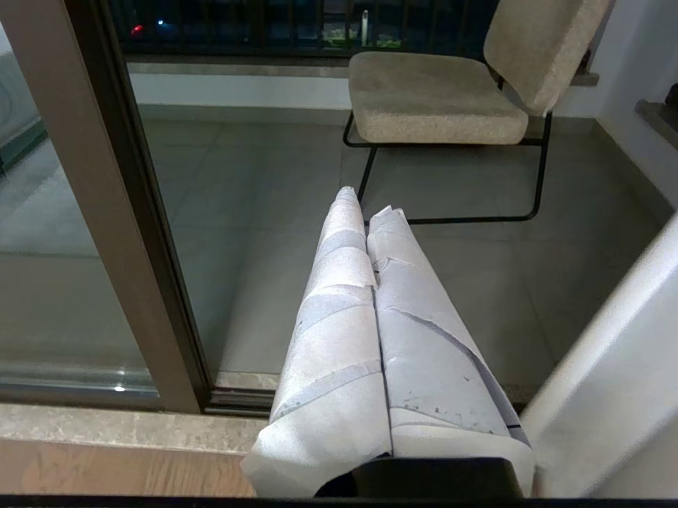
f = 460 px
Which sits further from the lens, point (3, 487) or point (630, 210)? -> Point (630, 210).
How far does point (326, 55) lie from the point of view of this shot? -> Approx. 7.0 feet.
need distance point (630, 210) to point (244, 99) -> Approx. 5.5 feet.
Is point (51, 164) farther from the camera than point (244, 99)? Write 1 for yes and 0 for no. -> 0
Which is nearer in depth, point (219, 398) or point (296, 57)? -> Point (219, 398).
How far is point (3, 487) away from point (219, 398)? -> Approx. 1.5 feet.
